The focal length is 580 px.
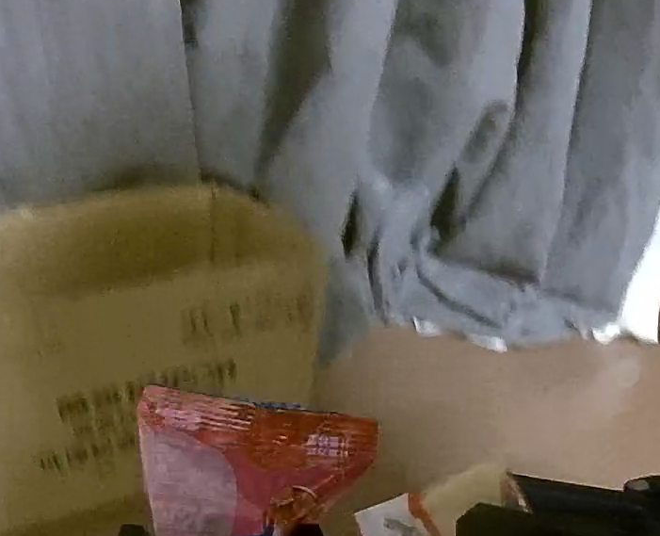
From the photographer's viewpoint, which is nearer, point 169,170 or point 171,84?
point 171,84

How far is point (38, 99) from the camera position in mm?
344

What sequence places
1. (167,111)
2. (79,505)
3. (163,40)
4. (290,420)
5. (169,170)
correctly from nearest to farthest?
1. (290,420)
2. (79,505)
3. (163,40)
4. (167,111)
5. (169,170)

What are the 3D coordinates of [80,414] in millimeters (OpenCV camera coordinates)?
(-128, 74, 271)

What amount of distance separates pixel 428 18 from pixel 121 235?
31.5cm

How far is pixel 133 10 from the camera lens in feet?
1.052

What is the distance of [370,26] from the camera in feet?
1.200

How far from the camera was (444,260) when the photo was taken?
61.0 centimetres

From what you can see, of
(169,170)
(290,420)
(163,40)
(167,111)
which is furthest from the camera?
(169,170)

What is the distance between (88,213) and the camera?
37.6 centimetres

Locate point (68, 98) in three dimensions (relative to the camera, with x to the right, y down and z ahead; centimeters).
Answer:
(-16.5, -12.0, 34.5)

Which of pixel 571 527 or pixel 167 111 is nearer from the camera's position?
pixel 571 527

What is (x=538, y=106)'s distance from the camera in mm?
490

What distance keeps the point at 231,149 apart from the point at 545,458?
13.24 inches

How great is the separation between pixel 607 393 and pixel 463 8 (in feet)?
1.247

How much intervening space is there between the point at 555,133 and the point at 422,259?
0.637 ft

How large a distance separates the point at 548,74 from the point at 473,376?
0.934ft

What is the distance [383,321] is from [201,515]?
19.27 inches

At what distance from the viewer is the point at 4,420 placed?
0.796ft

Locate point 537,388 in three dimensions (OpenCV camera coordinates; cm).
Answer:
(19.9, 10.4, 51.6)

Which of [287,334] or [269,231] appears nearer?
[287,334]

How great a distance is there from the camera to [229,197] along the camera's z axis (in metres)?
0.421

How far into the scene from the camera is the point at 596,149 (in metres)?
0.558
